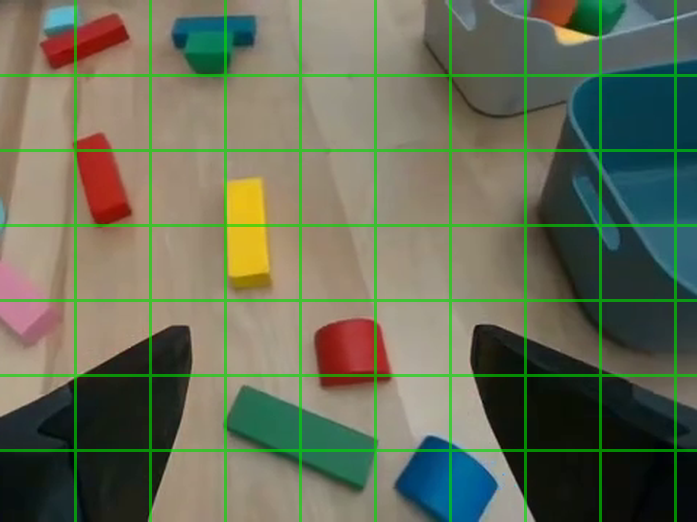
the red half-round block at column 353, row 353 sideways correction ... 25 millimeters right
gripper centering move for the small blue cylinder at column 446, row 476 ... 62 millimeters right, 107 millimeters down
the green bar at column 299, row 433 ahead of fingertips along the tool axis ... 89 millimeters
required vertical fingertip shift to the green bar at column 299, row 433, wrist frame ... 103 millimeters down
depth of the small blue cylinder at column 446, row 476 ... 209 millimeters
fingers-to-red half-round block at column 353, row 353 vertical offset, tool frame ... 72 millimeters down
